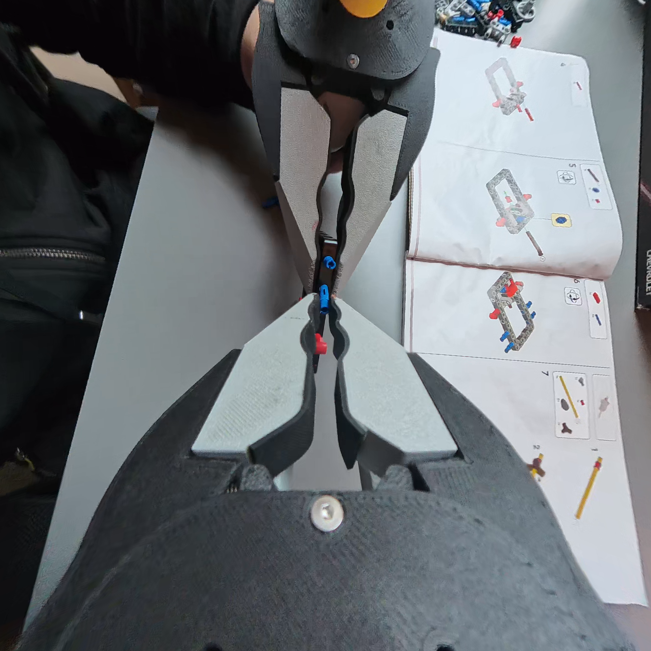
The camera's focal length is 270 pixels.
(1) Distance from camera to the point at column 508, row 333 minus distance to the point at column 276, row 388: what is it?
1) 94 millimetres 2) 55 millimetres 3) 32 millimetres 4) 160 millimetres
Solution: 4
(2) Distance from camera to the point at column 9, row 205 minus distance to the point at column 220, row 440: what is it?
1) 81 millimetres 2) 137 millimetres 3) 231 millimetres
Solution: 2
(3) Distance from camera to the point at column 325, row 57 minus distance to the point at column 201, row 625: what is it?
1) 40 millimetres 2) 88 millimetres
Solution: 2
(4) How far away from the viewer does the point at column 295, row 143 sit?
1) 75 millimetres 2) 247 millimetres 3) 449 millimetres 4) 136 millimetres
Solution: 4
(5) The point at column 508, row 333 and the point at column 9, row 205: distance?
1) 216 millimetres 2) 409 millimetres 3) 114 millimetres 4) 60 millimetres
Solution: 2
